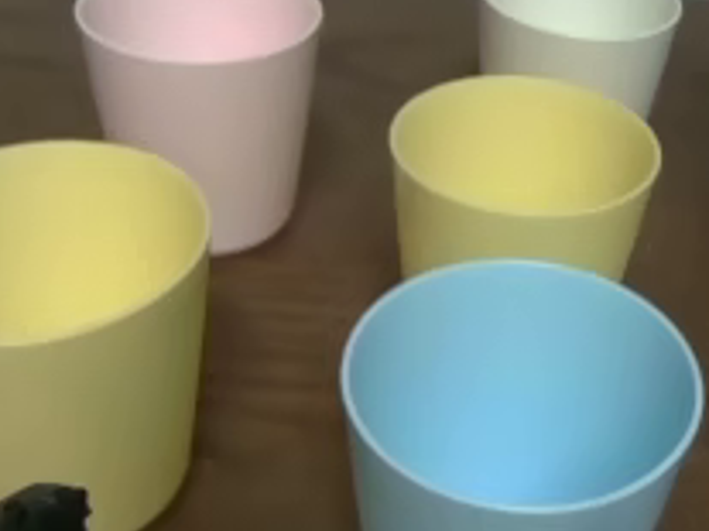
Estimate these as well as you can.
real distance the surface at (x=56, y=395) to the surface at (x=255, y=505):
7.7 centimeters
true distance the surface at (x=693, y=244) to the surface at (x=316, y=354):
15.1 centimeters
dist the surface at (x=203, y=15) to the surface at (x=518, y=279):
19.0 centimeters
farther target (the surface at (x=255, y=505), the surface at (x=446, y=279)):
the surface at (x=255, y=505)
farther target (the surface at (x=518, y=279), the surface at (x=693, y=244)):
the surface at (x=693, y=244)
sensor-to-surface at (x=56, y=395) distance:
26.3 centimeters
